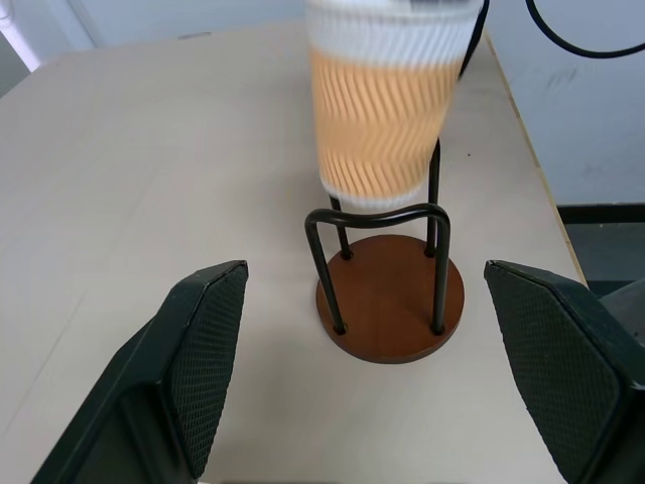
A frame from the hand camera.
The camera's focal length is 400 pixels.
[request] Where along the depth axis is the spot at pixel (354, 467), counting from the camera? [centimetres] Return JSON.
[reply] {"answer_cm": 21.8}
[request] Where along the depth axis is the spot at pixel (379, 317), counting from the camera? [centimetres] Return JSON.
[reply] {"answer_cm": 26.9}
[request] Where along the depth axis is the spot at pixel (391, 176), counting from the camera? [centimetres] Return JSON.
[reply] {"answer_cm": 20.2}
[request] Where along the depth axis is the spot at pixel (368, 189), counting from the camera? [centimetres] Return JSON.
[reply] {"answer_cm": 20.8}
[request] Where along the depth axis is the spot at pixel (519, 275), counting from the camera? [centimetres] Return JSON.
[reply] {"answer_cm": 8.9}
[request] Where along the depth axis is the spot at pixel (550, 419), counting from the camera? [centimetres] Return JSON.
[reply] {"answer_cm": 7.5}
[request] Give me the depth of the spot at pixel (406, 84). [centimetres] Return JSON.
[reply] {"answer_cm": 16.5}
